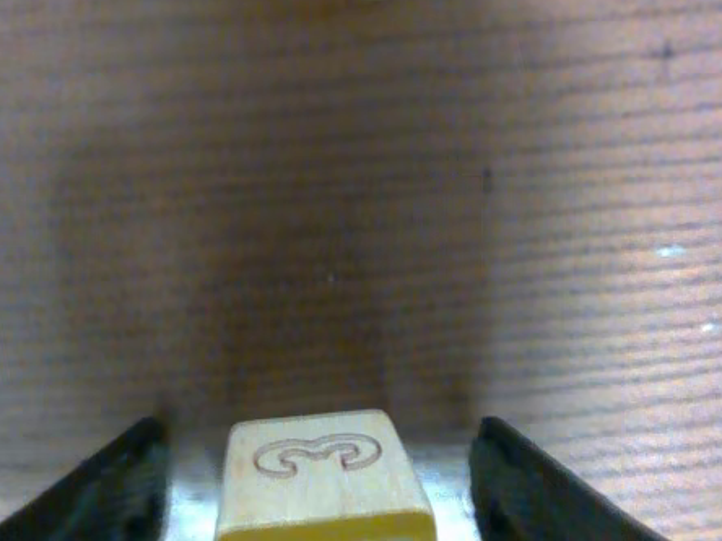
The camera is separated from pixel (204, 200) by 0.09 m.
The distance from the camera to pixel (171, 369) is 0.09 m.
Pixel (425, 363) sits 0.10 m from the camera.
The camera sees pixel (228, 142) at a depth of 0.09 m.
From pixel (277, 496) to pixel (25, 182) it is 0.06 m.
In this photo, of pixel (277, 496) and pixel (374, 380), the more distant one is pixel (374, 380).
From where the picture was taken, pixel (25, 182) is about 0.08 m away.
